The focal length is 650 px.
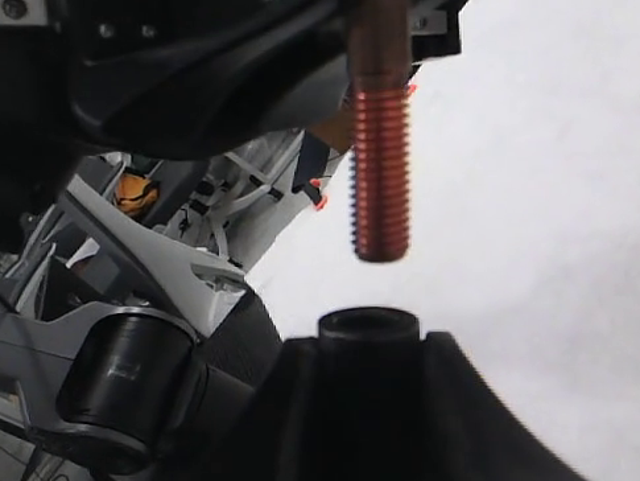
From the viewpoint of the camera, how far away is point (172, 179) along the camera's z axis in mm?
2783

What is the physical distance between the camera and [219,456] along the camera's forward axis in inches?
3.26

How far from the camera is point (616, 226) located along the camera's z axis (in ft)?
1.220

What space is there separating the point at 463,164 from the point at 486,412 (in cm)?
46.0

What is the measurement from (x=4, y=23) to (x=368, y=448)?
11.2 cm

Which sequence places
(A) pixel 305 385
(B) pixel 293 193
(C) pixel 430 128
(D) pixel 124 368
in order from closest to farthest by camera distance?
(A) pixel 305 385 → (D) pixel 124 368 → (C) pixel 430 128 → (B) pixel 293 193

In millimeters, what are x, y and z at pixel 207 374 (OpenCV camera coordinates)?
(-81, 97, 490)

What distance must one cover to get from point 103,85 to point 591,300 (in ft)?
1.009

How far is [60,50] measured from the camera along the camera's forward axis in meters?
0.138

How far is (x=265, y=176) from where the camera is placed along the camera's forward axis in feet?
9.097

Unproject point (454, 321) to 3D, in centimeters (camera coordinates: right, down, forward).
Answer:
(9.0, 5.4, 43.3)

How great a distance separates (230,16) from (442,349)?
0.216 feet

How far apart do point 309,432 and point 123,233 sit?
1.022 m

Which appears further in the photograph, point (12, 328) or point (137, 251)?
point (137, 251)

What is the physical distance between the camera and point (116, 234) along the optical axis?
1056 millimetres

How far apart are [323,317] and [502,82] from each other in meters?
0.493

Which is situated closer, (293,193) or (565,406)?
(565,406)

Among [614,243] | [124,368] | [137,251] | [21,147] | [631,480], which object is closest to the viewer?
[21,147]

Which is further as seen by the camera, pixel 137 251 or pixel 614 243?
pixel 137 251

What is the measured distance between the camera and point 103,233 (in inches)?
41.22

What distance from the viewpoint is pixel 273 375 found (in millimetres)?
102

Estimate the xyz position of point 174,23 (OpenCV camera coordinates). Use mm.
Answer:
(-27, -40, 118)

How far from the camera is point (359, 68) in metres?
0.094
